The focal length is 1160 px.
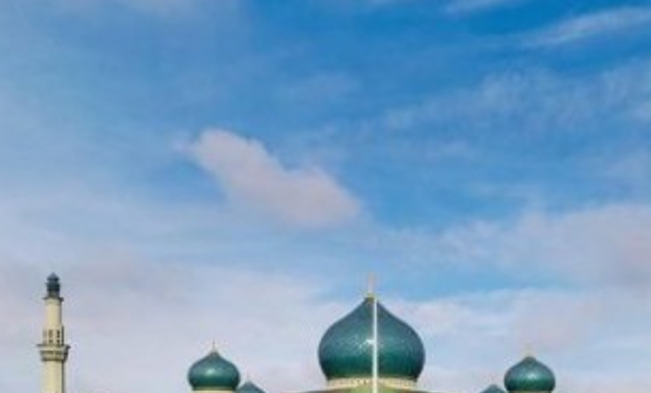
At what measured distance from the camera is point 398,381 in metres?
72.6

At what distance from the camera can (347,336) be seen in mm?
73081

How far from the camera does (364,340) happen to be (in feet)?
237

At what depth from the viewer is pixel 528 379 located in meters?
77.8

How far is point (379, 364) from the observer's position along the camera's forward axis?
71.7m

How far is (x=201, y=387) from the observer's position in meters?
77.0

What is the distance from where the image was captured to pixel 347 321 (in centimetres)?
7432
